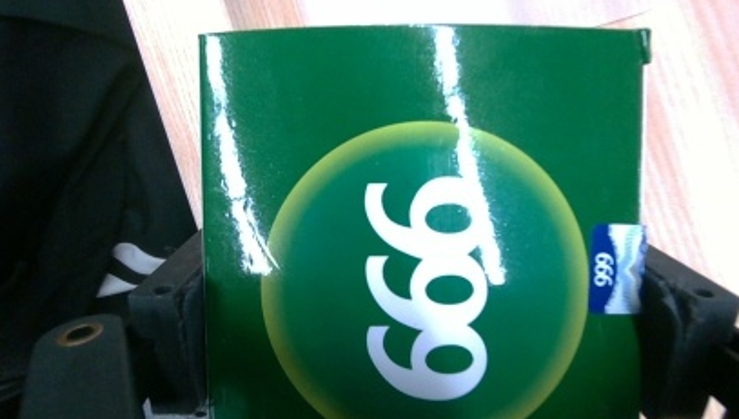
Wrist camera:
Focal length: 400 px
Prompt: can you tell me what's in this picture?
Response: a shiny green box with a big white 999 in a yellow-edged circle sits between black gripper fingers, with a light wood-look surface and some black fabric behind it.

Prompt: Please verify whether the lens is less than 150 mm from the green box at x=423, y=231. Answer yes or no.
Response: Yes

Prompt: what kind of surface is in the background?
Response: it's a light surface with a wood-grain look.

